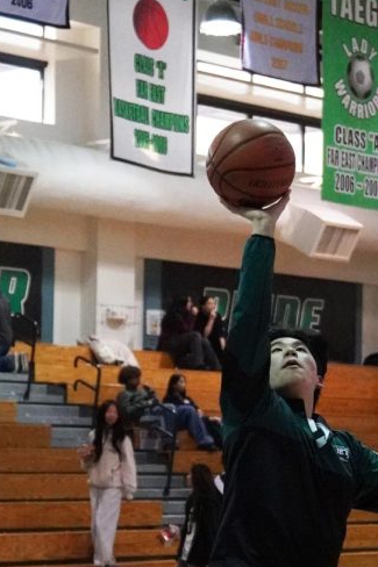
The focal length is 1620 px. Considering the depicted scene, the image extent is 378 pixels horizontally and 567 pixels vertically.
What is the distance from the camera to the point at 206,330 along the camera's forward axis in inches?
857

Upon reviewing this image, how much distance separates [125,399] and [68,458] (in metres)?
0.89

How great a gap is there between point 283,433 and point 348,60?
12510 mm

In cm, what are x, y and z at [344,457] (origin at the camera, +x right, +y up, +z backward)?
(45, -50, -466)

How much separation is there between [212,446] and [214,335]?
10.1 ft

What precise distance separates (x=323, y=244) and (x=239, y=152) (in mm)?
18849

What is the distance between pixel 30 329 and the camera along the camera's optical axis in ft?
71.0

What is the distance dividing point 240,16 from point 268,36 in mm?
846

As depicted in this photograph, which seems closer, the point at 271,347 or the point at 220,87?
the point at 271,347

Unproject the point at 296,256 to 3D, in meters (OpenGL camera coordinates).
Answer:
(1.69, 0.43, -25.68)

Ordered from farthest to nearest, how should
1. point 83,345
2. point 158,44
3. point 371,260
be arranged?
1. point 371,260
2. point 83,345
3. point 158,44

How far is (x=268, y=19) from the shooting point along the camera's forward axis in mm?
16792

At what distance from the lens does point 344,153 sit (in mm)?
16860

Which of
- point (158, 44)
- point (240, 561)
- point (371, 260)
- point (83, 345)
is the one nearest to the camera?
point (240, 561)

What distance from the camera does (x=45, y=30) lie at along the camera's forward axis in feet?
72.1

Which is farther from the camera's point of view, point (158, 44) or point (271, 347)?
point (158, 44)

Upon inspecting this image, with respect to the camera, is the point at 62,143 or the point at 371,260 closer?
the point at 62,143

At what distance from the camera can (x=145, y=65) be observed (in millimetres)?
14403

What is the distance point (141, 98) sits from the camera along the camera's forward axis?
14.3 meters

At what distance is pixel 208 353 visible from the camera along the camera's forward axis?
21.4 meters

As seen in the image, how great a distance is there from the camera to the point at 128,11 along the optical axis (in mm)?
14255

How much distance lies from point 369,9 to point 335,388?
730 centimetres

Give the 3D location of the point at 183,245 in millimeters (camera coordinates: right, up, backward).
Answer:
(-86, 555, -24001)
